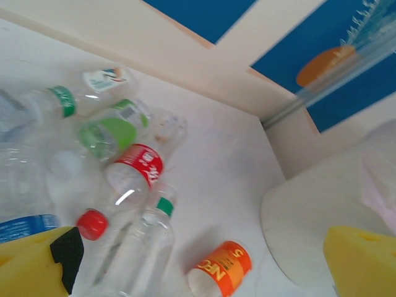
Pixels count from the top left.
**how much further does the gripper need to advance to be level with the blue-labelled bottle @ column 25, row 225
Measure in centimetres.**
7.7 cm

**how much further does the gripper need to advance to be level with the green-labelled bottle @ column 108, row 134
Measure in centimetres.**
20.9 cm

**how much further does the gripper need to advance to be level with the orange-labelled bottle @ column 220, row 269
Measure in centimetres.**
14.4 cm

**how much further does the gripper need to advance to be level with the red cap @ column 92, row 225
Measure in centimetres.**
11.8 cm

**lateral delta fingertips to the red cap @ column 92, row 225
Measure in centimetres.**
Left by 11.0 cm

**For pointing straight at the orange-labelled bottle @ column 220, row 269, is the needed shift up or down in the camera frame?**
Down

